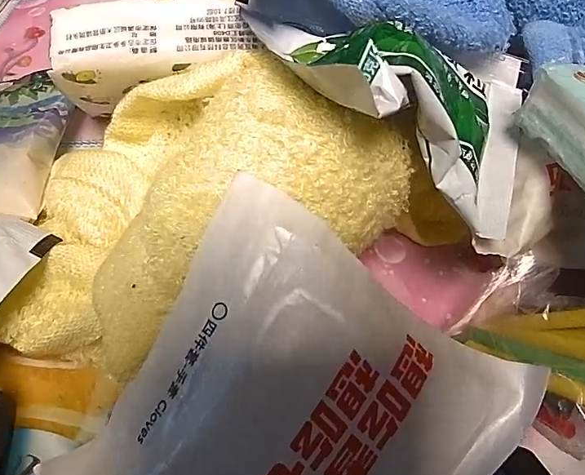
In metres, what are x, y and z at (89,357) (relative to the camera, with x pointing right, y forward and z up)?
(-0.048, 0.110, -0.028)

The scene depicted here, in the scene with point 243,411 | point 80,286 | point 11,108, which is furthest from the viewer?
point 11,108

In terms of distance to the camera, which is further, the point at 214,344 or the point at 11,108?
the point at 11,108

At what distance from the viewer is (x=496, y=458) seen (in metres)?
0.085

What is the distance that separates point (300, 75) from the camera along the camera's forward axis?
9.7 centimetres

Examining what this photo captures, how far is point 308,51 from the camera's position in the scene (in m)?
0.096

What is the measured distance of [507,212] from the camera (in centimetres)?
10.1

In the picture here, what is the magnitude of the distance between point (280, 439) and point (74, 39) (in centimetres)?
10.7

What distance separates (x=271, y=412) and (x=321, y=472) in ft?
0.047

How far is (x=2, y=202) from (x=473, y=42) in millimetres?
132

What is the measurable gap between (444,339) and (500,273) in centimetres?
5.7

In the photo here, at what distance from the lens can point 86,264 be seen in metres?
0.106

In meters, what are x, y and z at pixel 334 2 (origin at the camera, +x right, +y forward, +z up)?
(0.010, 0.099, 0.050)

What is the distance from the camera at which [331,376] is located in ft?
0.277

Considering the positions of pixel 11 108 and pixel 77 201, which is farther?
pixel 11 108

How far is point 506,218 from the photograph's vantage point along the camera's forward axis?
0.332ft

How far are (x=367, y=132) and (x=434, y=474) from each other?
68mm

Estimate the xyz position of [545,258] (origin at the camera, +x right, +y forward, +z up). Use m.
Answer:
(0.065, 0.117, -0.005)

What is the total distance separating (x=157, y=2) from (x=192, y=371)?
0.309 ft

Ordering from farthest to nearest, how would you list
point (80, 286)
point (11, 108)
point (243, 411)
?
point (11, 108)
point (80, 286)
point (243, 411)

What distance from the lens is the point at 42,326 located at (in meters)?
0.101

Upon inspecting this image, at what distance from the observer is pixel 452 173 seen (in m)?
0.097
